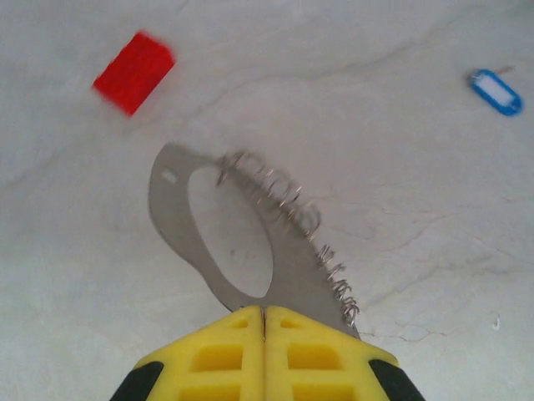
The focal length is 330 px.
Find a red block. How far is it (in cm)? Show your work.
Pixel: (133, 73)
Edge pixels: (110, 101), (160, 41)
Size in the image = sqrt((160 - 110)^2 + (101 - 41)^2) = 78 px
Actual size: about 6.4 cm
Distance = focal length * actual size / size in the image = 330 * 6.4 / 78 = 27.1 cm
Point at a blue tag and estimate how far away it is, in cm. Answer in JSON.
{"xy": [495, 90], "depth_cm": 26.9}
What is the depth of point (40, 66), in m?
0.283
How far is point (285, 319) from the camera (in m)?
0.082
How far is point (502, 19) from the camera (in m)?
0.289
